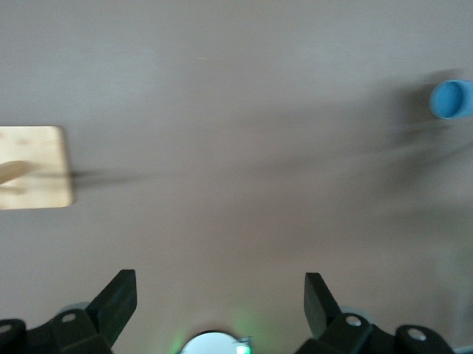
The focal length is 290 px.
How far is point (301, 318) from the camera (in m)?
0.747
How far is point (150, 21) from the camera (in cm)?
50.8
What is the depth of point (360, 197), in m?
0.669
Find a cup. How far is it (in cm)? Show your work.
Location: (451, 99)
Edges: (451, 80), (451, 119)
Span in pixels = 119 - 80 = 39 px
True span ≈ 7.9 cm
Distance = focal length × true span / span in pixels = 290 × 7.9 / 39 = 58.7 cm
